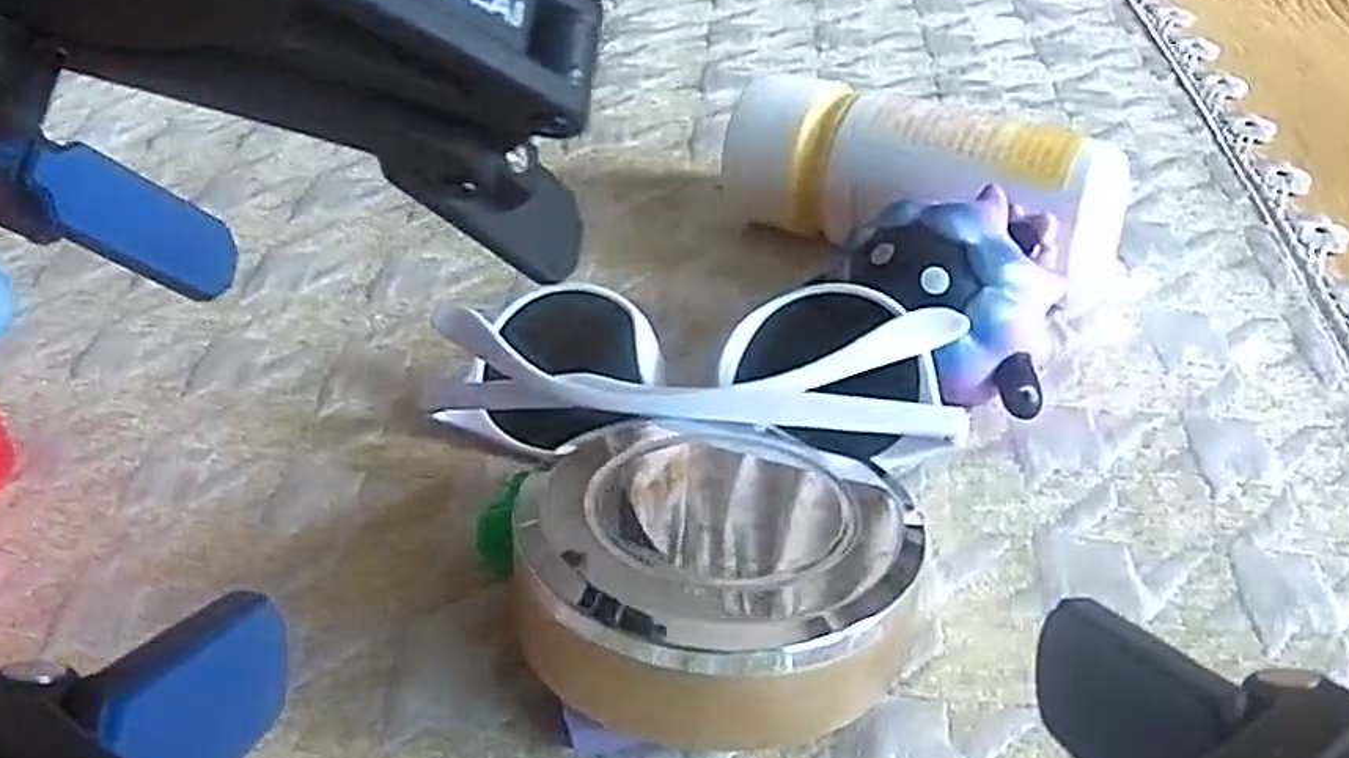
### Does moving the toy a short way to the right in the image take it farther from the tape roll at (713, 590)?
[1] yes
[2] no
[1]

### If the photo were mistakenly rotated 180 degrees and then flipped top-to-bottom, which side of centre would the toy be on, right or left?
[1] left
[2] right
[1]

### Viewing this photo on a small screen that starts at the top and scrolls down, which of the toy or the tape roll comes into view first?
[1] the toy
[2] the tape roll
[1]

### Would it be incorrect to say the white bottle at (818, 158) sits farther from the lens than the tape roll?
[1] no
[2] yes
[1]

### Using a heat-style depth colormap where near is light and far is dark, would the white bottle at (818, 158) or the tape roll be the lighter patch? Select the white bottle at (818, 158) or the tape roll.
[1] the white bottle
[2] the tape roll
[2]

